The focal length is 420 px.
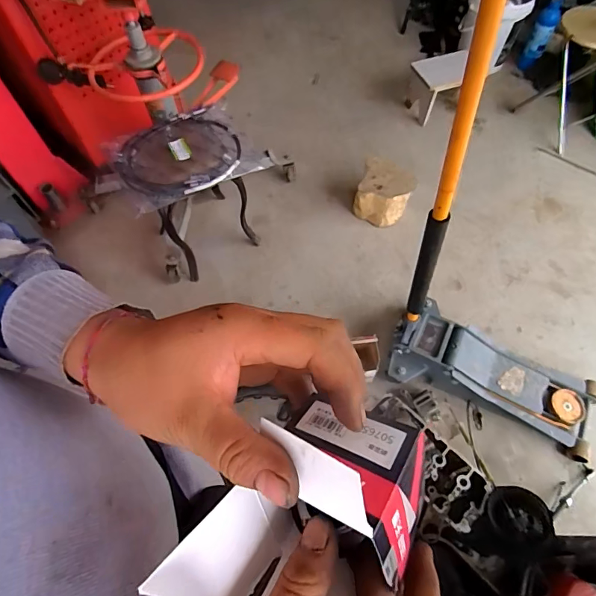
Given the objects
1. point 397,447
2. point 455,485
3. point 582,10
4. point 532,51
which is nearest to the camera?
point 397,447

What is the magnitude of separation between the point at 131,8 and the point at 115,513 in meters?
1.365

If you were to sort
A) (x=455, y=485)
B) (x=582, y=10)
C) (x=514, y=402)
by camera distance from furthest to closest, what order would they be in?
(x=582, y=10), (x=514, y=402), (x=455, y=485)

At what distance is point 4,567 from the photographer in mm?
182

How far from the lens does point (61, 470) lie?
9.26 inches

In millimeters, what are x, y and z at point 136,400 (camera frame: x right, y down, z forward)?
(-79, 50, 204)

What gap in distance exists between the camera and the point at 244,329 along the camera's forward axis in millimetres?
199

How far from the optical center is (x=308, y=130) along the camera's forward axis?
2047 mm

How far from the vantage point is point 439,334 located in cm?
133.1

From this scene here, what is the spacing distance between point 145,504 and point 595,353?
5.379ft

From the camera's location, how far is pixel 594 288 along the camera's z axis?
61.21 inches

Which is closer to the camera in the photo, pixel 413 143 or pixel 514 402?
pixel 514 402

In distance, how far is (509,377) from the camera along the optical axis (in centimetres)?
132.0

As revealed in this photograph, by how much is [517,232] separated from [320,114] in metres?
1.089

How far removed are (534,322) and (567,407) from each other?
33.5 cm

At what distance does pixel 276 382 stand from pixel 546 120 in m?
2.175

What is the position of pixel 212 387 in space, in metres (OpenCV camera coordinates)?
(-0.041, 0.042, 0.197)

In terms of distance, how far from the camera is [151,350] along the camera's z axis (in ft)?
0.671

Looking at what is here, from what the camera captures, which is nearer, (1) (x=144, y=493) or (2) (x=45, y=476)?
(2) (x=45, y=476)

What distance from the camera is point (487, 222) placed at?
5.701 ft

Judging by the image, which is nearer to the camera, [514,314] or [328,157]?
[514,314]

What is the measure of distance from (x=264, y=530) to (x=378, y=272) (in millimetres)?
1418

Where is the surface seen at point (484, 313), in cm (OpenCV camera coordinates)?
(68.8, 5.7, 153.4)
